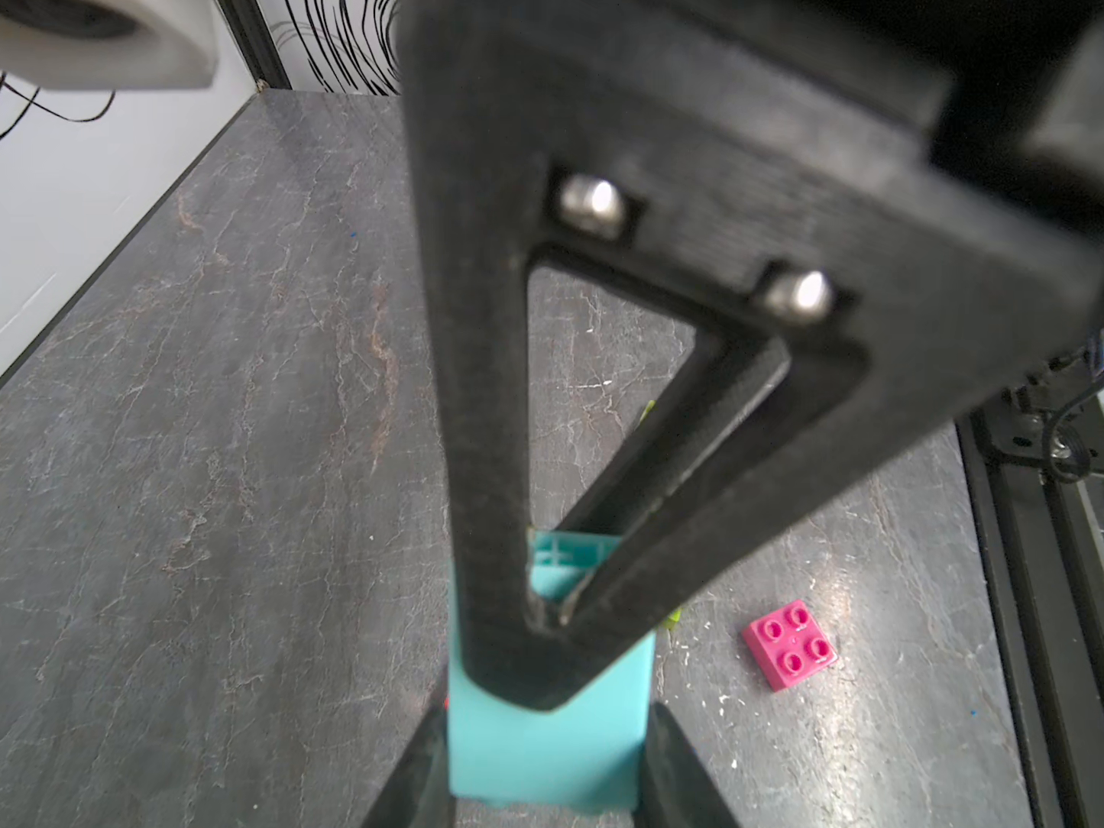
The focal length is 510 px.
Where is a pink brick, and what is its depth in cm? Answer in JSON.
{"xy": [785, 638], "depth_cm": 26.3}
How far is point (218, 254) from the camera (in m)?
0.472
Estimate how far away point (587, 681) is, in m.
0.076
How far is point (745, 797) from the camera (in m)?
0.247
